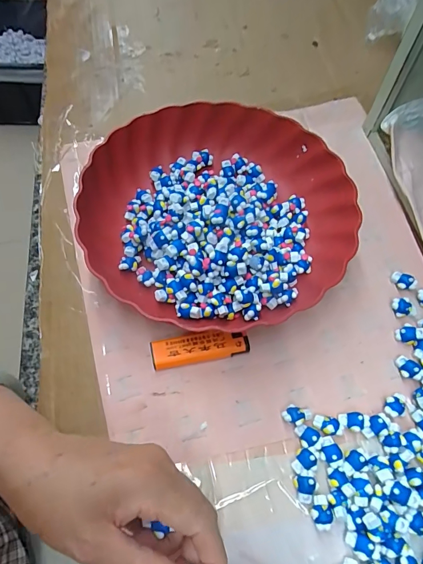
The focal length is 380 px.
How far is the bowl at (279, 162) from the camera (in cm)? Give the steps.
Endpoints: (75, 216), (362, 216)
Physical size ≈ 27.1 cm
Size in pixels = 362 - 75 = 287 px
Depth = focal length × physical size / size in pixels = 380 × 27.1 / 287 = 35.9 cm
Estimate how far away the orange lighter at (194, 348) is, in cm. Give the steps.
Endpoints: (151, 356), (248, 338)
Physical size ≈ 8.1 cm
Size in pixels = √((248 - 151)² + (356 - 338)²) = 99 px
Depth = focal length × physical size / size in pixels = 380 × 8.1 / 99 = 31.1 cm
